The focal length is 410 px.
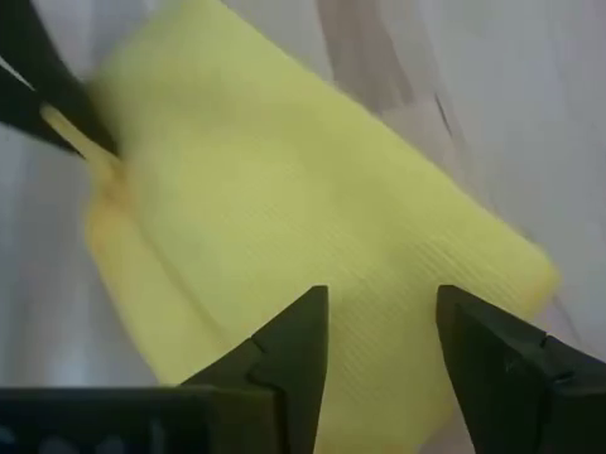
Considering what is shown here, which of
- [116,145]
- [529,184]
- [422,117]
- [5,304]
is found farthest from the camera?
[5,304]

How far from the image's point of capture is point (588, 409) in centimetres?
4.8

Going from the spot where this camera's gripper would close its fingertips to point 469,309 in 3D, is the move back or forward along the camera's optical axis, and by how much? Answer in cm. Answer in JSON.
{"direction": "back", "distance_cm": 2.2}

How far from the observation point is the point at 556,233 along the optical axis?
12.9 centimetres

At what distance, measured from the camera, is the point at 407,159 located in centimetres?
14.1

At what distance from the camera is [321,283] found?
5.55 inches

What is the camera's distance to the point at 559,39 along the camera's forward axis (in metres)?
0.147

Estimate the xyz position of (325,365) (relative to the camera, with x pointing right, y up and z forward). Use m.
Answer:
(0.005, -0.032, 0.095)

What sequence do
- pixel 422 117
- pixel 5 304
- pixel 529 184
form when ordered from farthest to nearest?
pixel 5 304 > pixel 422 117 > pixel 529 184

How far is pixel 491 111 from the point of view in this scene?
5.86 inches

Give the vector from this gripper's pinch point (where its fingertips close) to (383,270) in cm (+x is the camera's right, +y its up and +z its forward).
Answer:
(0.5, 0.5, 2.6)

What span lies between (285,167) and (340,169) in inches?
0.88

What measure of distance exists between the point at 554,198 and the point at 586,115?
34 millimetres

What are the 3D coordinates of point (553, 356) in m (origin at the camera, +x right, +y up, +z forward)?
(0.041, -0.021, 0.063)

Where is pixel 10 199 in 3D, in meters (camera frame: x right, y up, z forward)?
(-0.151, 0.014, 0.228)

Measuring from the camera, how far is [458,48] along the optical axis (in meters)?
0.161

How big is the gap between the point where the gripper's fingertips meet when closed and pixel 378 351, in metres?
0.031

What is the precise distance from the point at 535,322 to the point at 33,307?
0.696ft

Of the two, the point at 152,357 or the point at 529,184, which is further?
the point at 152,357

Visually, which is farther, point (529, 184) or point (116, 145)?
point (116, 145)

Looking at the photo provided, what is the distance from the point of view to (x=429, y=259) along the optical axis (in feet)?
0.418

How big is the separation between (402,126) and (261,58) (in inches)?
2.60

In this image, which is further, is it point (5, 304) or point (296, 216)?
point (5, 304)

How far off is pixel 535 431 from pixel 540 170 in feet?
0.342

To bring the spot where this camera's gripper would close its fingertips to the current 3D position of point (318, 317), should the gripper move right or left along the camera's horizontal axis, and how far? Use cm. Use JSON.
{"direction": "left", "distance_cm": 1.8}

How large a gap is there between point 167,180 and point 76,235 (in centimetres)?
6.3

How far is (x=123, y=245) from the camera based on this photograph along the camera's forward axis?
17.7 centimetres
